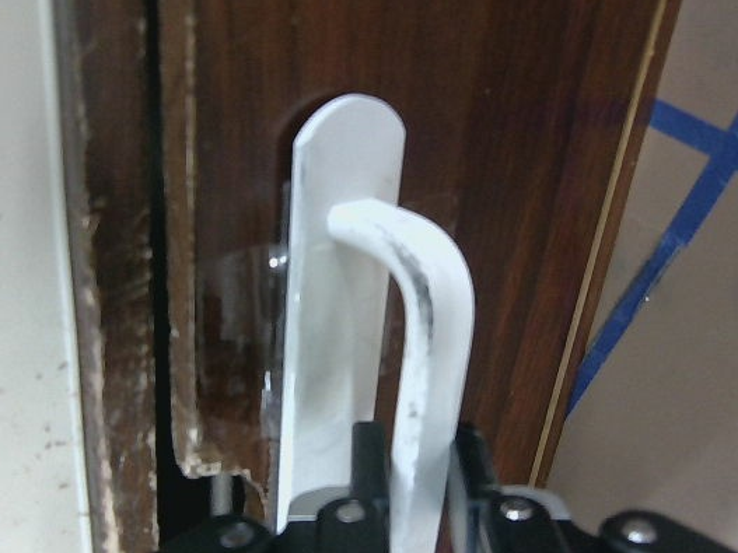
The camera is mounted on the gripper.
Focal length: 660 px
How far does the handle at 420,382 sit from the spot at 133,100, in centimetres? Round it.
7 cm.
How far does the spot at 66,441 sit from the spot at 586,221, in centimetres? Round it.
18 cm.
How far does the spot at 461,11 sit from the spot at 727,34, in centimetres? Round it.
12 cm.
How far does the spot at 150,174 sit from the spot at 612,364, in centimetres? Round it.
21 cm.
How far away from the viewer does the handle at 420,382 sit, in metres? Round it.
0.13 m.
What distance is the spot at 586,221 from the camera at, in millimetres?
239 mm.
